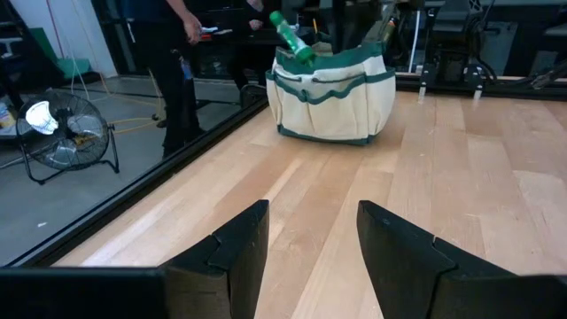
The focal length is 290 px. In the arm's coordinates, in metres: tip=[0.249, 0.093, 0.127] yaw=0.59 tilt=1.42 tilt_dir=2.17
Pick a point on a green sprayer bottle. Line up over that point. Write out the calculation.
Green sprayer bottle: pixel (302, 50)
Going straight down, the gripper lands: below the picture
Offset right in the picture ≈ 0.011 m
Offset up in the picture ≈ 0.331 m
Picture right, in the arm's axes = (cos(yaw), sin(yaw)) = (cos(0.59), sin(0.59)) = (0.831, 0.556)
Picture up, in the arm's axes = (-sin(yaw), cos(yaw)) = (-0.556, 0.831)
Move = offset right · picture right + offset up · picture up = 0.011 · (0.831, 0.556) + 0.331 · (-0.556, 0.831) = (-0.175, 0.281) m
Goal = tip + move = (0.249, 0.093) + (-0.175, 0.281) = (0.074, 0.374) m
Distance to move = √((-0.175)² + 0.281²) = 0.331 m
Lined up already (within 0.02 m)? 0.331 ≥ 0.02, so no
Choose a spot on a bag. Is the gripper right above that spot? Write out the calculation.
Bag: pixel (331, 97)
Going straight down, the gripper lands: below the picture
Offset right in the picture ≈ 0.047 m
Offset up in the picture ≈ 0.290 m
Picture right, in the arm's axes = (cos(yaw), sin(yaw)) = (cos(0.59), sin(0.59)) = (0.831, 0.556)
Picture up, in the arm's axes = (-sin(yaw), cos(yaw)) = (-0.556, 0.831)
Move = offset right · picture right + offset up · picture up = 0.047 · (0.831, 0.556) + 0.290 · (-0.556, 0.831) = (-0.122, 0.267) m
Goal = tip + move = (0.249, 0.093) + (-0.122, 0.267) = (0.127, 0.360) m
Distance to move = √((-0.122)² + 0.267²) = 0.294 m
Lined up (within 0.02 m)? 0.294 ≥ 0.02, so no
